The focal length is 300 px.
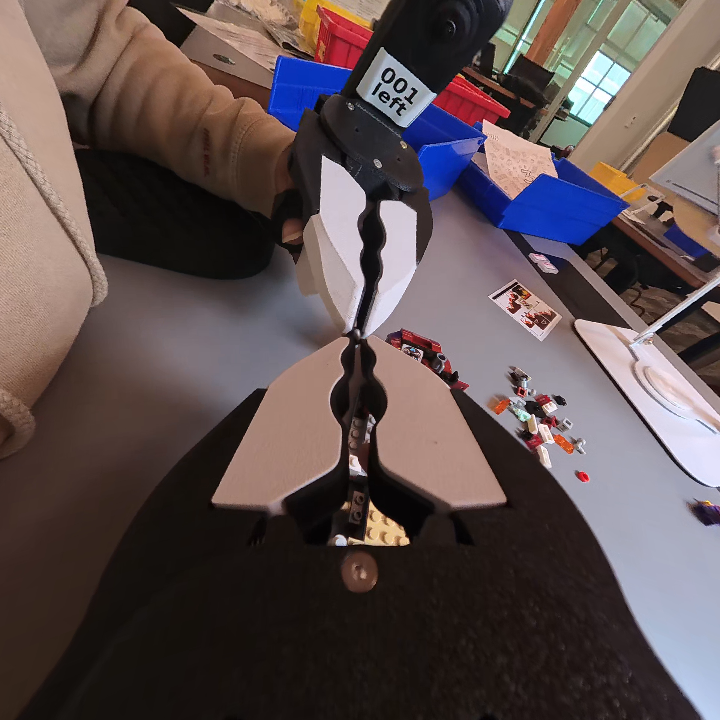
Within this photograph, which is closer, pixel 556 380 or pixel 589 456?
pixel 589 456

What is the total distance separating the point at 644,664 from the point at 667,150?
91.75 inches

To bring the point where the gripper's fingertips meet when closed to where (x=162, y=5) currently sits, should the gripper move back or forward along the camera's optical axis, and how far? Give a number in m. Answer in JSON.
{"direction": "forward", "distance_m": 0.523}

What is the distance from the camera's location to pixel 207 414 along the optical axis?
17.8 cm

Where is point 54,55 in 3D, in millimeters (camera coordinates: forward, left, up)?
(213, 216, 215)

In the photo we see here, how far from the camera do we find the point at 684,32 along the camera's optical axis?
3159 mm

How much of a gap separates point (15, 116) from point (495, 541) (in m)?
0.23

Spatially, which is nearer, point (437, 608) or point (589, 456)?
point (437, 608)

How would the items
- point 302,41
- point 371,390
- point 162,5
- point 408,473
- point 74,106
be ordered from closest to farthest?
point 408,473
point 371,390
point 74,106
point 162,5
point 302,41

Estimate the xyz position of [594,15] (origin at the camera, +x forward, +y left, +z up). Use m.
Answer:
(4.357, -3.377, 4.973)

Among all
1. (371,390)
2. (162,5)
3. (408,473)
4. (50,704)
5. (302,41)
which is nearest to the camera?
(50,704)

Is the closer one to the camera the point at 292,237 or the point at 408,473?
the point at 408,473

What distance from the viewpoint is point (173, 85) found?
9.66 inches

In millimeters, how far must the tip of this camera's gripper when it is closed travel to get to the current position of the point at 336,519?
97

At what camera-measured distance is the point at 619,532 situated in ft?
0.74

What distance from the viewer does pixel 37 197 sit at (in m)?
0.13

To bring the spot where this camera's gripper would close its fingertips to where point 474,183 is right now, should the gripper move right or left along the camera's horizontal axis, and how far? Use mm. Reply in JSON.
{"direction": "right", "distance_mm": 221}

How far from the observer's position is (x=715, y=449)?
0.34 meters

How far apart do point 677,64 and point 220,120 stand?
18.783 ft

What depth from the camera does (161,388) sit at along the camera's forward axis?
178 millimetres

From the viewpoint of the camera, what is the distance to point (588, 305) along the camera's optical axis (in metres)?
0.48

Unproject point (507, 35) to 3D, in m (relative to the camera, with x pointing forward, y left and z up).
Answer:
(4.465, -2.181, 4.797)

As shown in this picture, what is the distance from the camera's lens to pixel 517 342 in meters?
0.34

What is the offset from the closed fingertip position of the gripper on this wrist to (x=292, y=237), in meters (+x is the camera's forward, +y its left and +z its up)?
(0.017, 0.036, 0.057)

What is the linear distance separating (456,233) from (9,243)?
0.49 m

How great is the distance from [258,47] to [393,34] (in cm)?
80.0

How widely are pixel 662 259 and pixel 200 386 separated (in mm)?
1894
